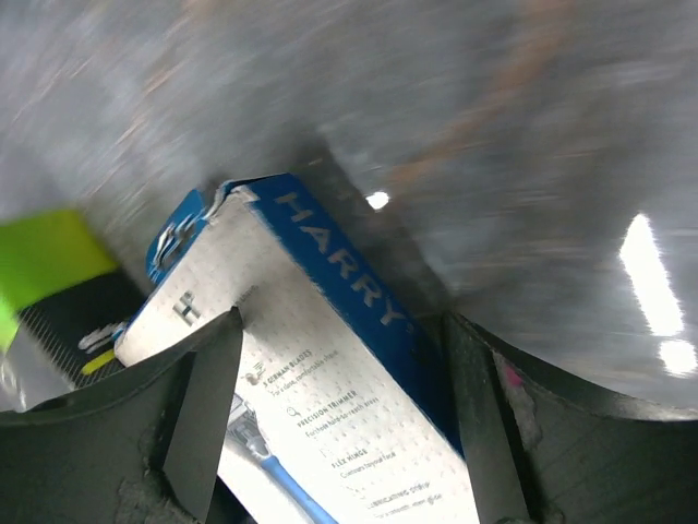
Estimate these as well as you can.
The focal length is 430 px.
[request] Which object lies further away from the lens, pixel column 105, row 185 or pixel column 385, row 276?
[reply] Pixel column 105, row 185
[request] Which object lies further away from the lens, pixel column 630, row 68 or pixel column 374, row 224?
[reply] Pixel column 374, row 224
[request] Which object lies further away from the lens, pixel column 470, row 401 or pixel column 149, row 118?
[reply] Pixel column 149, row 118
[request] how far apart pixel column 105, row 185 and pixel column 374, row 224
Roughly is fine.
[reply] ~14 centimeters
